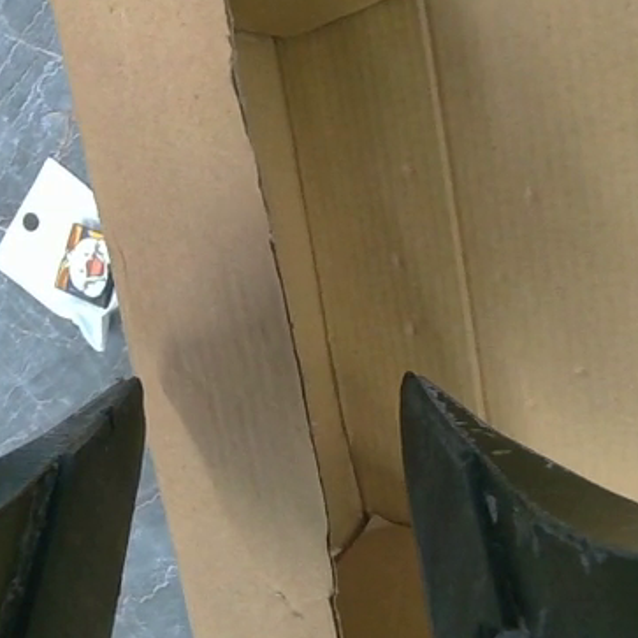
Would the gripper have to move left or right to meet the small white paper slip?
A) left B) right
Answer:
A)
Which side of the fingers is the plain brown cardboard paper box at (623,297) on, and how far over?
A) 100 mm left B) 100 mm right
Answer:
B)
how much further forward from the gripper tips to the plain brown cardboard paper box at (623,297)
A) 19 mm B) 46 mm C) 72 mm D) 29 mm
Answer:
B)
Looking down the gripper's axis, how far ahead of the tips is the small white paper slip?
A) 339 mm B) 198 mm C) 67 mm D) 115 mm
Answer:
D)
